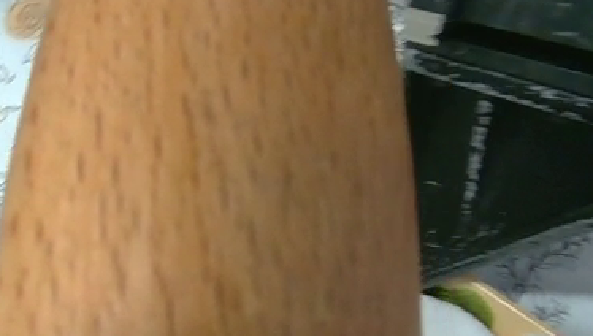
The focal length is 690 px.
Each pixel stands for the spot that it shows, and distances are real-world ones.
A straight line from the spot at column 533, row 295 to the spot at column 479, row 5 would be 11.3 centimetres long.
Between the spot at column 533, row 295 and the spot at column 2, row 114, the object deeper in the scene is the spot at column 2, row 114.
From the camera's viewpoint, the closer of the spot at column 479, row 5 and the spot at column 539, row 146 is the spot at column 479, row 5.
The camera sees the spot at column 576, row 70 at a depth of 15.5 centimetres.
